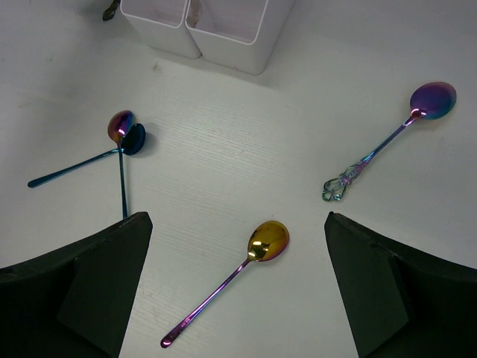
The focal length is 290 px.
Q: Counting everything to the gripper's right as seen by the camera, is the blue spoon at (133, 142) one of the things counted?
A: no
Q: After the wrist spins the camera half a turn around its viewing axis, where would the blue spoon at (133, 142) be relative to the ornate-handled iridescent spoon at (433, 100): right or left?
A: right
